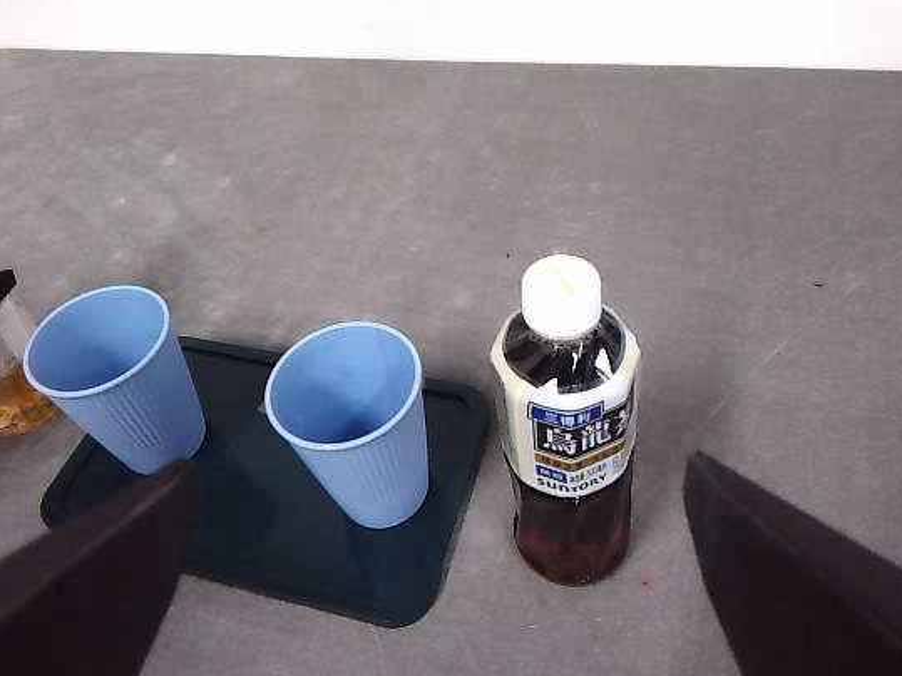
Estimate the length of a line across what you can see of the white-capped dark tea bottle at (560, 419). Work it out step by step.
Actual size ~ 5.9 cm
Opposite edges: (499, 419), (636, 419)
Size in pixels = 636 - 499 = 137 px
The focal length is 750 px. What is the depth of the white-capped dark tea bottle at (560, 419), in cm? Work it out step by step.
Distance = focal length * actual size / size in pixels = 750 * 5.9 / 137 = 32.3 cm
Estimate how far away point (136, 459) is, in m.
0.472
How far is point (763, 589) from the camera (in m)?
0.097
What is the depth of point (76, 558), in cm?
8.9
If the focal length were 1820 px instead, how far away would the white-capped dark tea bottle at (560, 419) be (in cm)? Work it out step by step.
Distance = focal length * actual size / size in pixels = 1820 * 5.9 / 137 = 78.4 cm
